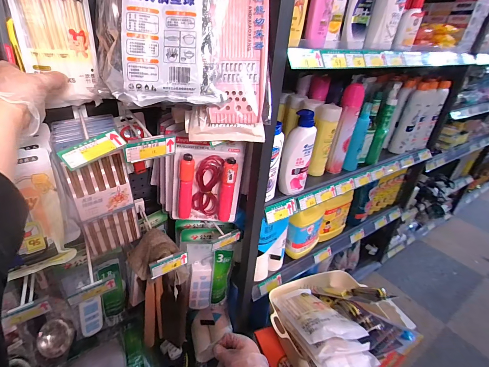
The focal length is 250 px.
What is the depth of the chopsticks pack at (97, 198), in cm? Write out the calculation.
Opposite edges: (94, 161), (119, 247)
Actual size ≈ 19.9 cm
Apparent size = sqrt((119 - 94)^2 + (247 - 161)^2) = 90 px
Depth = focal length * actual size / apparent size = 250 * 19.9 / 90 = 55.3 cm
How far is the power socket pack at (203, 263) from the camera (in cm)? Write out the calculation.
Opposite edges: (193, 228), (205, 308)
Actual size ≈ 25.0 cm
Apparent size = sqrt((205 - 193)^2 + (308 - 228)^2) = 81 px
Depth = focal length * actual size / apparent size = 250 * 25.0 / 81 = 77.2 cm
